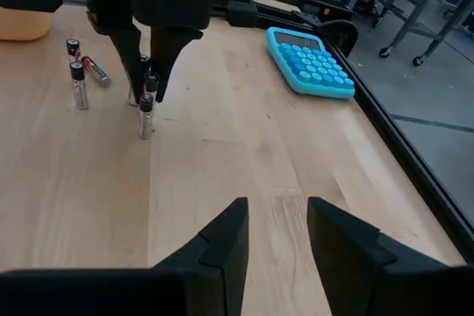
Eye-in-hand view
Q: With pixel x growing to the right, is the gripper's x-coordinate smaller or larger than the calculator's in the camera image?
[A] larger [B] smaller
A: [B] smaller
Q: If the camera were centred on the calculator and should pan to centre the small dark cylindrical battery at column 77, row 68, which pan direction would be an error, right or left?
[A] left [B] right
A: [B] right
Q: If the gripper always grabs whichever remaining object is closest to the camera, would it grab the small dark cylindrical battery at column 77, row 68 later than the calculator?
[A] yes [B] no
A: [B] no
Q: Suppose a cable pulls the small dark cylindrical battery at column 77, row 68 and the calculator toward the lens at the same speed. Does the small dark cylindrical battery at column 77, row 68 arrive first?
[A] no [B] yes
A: [B] yes
